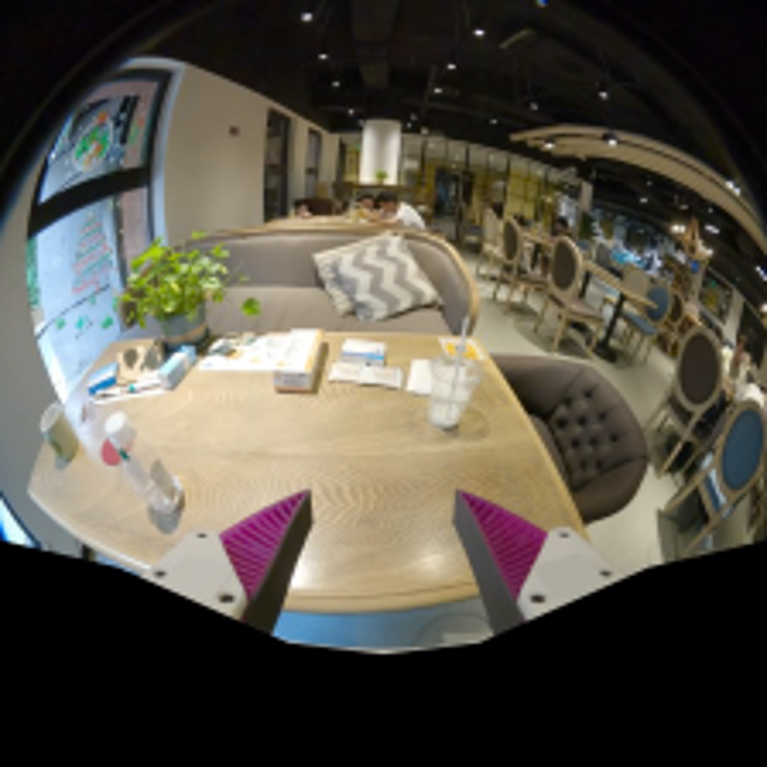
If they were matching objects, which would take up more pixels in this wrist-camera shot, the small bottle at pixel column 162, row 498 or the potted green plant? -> The small bottle
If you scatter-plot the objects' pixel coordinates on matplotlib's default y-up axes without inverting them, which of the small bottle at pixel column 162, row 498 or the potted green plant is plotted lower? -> The potted green plant
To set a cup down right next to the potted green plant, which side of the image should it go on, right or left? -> Left
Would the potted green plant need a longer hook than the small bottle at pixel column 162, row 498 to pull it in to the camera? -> Yes
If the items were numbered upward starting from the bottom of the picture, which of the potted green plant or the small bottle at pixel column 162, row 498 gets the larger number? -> The potted green plant
